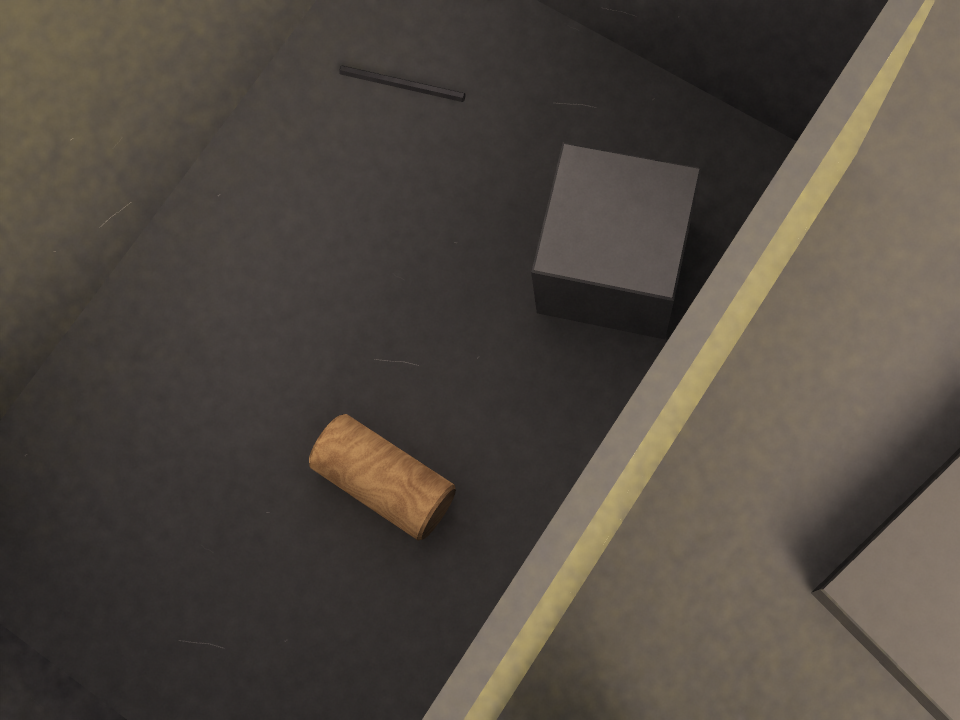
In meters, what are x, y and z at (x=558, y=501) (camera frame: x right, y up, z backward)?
(0.033, -0.059, -0.499)

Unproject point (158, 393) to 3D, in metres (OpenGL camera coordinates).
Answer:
(-0.140, -0.015, -0.526)

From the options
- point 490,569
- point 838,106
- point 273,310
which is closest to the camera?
point 838,106

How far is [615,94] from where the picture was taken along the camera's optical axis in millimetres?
544

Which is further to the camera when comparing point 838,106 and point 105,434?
point 105,434

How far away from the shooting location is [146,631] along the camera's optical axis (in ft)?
1.64

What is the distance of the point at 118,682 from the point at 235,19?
0.930 ft

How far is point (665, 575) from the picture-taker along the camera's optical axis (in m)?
0.49

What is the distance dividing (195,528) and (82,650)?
0.07 metres

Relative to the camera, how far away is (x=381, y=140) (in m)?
0.55

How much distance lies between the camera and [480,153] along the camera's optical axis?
54.2 cm

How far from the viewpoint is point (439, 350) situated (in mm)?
520

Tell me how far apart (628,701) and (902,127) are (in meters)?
0.28

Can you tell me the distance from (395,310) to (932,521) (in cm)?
23.6

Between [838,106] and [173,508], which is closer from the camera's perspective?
[838,106]

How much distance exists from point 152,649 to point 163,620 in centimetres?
1.2

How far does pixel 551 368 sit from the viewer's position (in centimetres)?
51.4

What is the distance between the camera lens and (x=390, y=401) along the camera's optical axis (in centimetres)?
51.6

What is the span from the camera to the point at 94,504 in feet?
1.69

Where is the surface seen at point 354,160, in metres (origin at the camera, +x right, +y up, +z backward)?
(-0.057, 0.090, -0.546)

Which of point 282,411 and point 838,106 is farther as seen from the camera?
point 282,411

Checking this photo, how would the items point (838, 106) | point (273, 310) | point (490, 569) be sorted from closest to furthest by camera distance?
point (838, 106), point (490, 569), point (273, 310)

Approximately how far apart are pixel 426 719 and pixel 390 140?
30.1 cm
